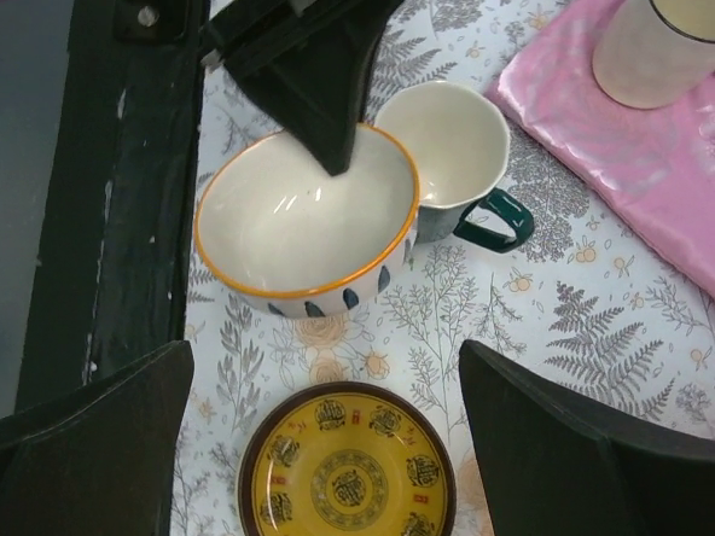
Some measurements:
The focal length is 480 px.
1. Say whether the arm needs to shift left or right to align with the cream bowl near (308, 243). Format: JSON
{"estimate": "left"}
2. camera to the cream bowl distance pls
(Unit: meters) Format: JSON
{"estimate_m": 0.267}
